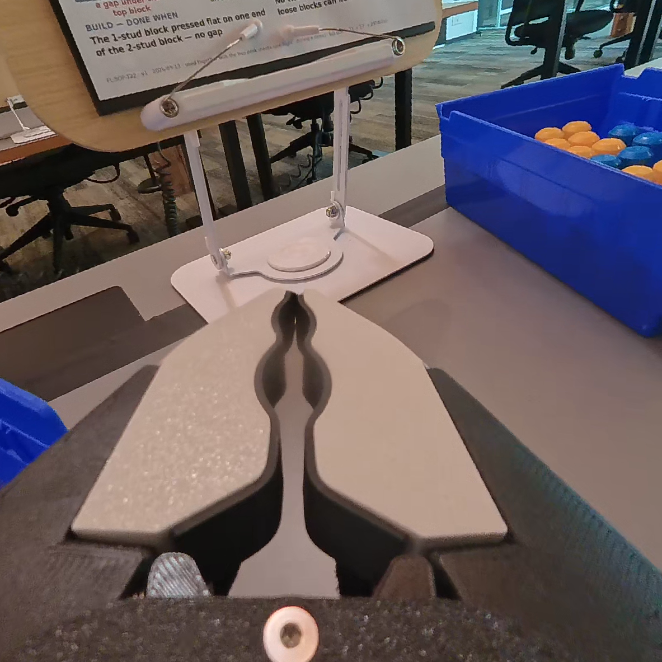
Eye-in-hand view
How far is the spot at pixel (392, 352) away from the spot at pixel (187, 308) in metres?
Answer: around 0.334 meters
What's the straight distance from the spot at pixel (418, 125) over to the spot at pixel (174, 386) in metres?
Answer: around 3.588 meters
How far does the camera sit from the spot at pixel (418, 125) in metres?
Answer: around 3.287 meters
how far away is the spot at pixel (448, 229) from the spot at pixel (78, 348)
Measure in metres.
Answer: around 0.366 meters
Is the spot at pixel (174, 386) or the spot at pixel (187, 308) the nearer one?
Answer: the spot at pixel (174, 386)
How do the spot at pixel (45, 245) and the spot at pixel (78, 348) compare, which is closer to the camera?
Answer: the spot at pixel (78, 348)
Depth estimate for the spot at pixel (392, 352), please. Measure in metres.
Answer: around 0.101 meters
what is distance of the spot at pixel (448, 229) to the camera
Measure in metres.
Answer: around 0.466 meters
